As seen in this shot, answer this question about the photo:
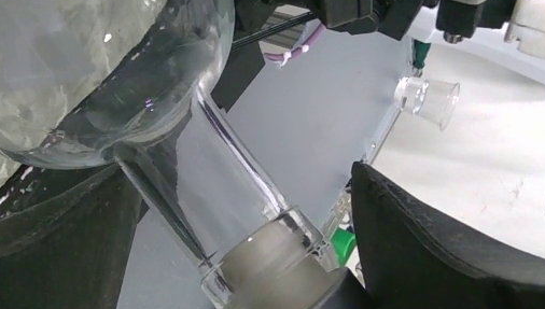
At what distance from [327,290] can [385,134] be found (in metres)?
0.789

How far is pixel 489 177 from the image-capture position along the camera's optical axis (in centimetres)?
147.7

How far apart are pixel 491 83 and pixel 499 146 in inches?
11.52

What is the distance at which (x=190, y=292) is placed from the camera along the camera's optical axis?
493 millimetres

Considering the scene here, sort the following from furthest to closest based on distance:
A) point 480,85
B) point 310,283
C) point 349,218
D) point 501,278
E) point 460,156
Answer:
point 460,156 > point 480,85 > point 349,218 > point 310,283 > point 501,278

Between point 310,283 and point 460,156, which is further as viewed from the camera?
point 460,156

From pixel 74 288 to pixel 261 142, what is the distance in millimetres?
409

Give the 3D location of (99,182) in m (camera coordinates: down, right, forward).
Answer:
(0.007, -0.043, 0.116)

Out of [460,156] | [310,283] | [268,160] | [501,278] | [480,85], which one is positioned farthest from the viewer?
[460,156]

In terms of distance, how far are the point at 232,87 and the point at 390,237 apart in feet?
1.088

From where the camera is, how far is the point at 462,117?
1259mm

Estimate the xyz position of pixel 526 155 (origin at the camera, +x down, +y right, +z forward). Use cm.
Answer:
(0.2, 69.5, 128.3)

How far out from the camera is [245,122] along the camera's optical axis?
464 millimetres

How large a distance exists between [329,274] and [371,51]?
60.1cm

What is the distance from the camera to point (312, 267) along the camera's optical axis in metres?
0.114

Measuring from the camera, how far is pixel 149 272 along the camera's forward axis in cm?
42.1

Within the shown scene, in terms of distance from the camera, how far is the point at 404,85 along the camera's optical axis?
2.737 feet

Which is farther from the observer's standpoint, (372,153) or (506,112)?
(506,112)

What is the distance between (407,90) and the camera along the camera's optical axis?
0.834 m

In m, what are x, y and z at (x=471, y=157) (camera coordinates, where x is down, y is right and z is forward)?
(0.008, 0.603, 1.424)

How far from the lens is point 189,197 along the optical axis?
0.409 ft

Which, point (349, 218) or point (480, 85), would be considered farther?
point (480, 85)
